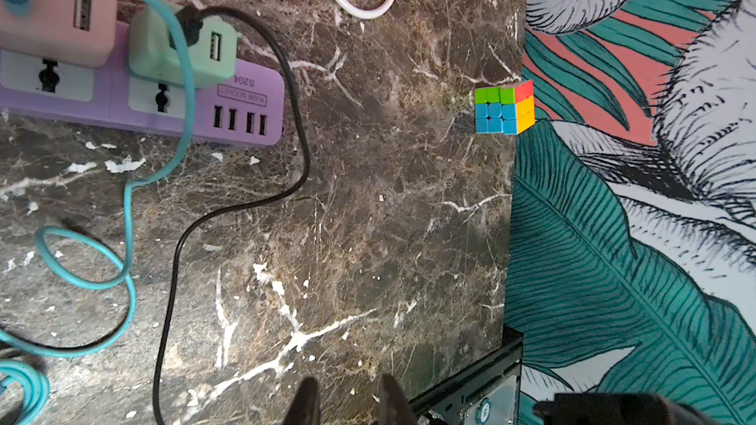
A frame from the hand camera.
Q1. In the OpenGL convention, where the camera looks down the negative z axis, which object has a z value nearer to zero, the purple power strip or the colour cube at pixel (x=505, y=106)?
A1. the purple power strip

Q2. With equal real widths, which would appear wider in the image: the colour cube at pixel (x=505, y=106) or the green adapter?
A2. the green adapter

Q3. Supposing the image were spun a quarter turn four times, would the colour cube at pixel (x=505, y=106) lie to the right or left of the green adapter?
A3. right

Q4. In the picture, if the colour cube at pixel (x=505, y=106) slid a little to the right, would the sideways gap between the colour cube at pixel (x=505, y=106) and the purple power strip widen?
A4. yes

